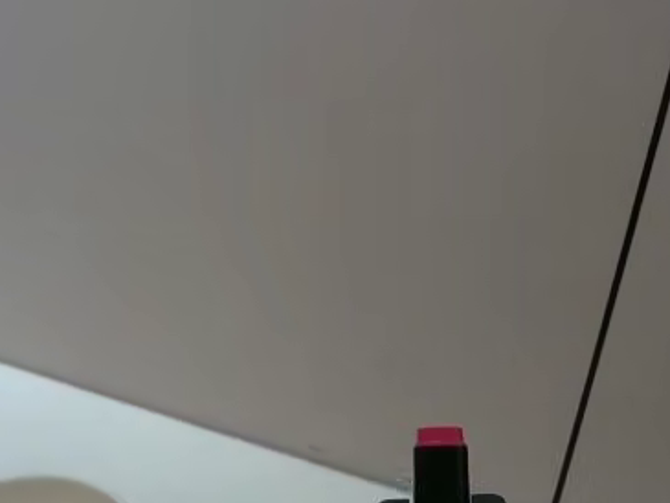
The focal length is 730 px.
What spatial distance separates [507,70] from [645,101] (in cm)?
6.7

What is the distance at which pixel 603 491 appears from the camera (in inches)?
16.01

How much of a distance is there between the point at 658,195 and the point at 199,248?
0.272m

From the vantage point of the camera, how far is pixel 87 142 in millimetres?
468

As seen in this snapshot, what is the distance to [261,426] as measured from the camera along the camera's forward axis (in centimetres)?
49.3

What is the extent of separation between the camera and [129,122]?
0.451m

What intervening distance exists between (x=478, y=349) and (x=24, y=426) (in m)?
0.307

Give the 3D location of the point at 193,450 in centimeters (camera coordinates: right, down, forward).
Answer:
(-9.4, 13.3, 48.8)

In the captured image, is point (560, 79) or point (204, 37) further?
point (204, 37)

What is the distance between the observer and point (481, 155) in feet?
1.222

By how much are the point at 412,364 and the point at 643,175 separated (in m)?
0.173

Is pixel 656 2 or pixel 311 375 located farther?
pixel 311 375

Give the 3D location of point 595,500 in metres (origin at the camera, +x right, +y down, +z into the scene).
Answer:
(0.156, 0.150, 0.410)

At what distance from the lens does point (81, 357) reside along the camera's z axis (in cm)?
53.5

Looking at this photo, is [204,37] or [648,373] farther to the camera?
[204,37]

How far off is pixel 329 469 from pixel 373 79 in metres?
0.255

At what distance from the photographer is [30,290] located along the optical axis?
531 mm

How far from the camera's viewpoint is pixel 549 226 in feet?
1.213

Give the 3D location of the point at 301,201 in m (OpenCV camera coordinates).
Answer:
(-0.018, -0.028, 0.423)

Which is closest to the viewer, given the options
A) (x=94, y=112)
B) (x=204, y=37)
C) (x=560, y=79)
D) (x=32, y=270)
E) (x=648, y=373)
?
(x=560, y=79)

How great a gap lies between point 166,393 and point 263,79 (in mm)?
235

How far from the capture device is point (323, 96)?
39.7 centimetres

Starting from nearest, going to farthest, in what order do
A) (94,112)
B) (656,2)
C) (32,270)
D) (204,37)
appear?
(656,2) < (204,37) < (94,112) < (32,270)
